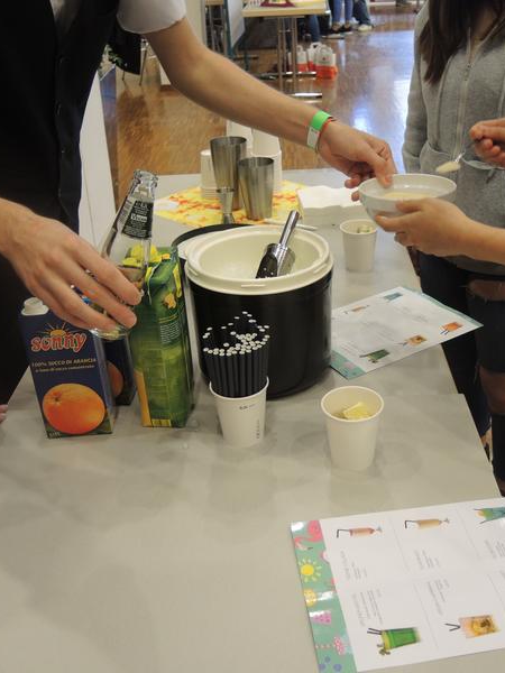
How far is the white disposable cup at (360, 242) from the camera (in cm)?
150.2
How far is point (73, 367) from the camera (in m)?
0.989
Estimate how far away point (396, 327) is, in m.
1.296
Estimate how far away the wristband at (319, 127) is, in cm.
122.0
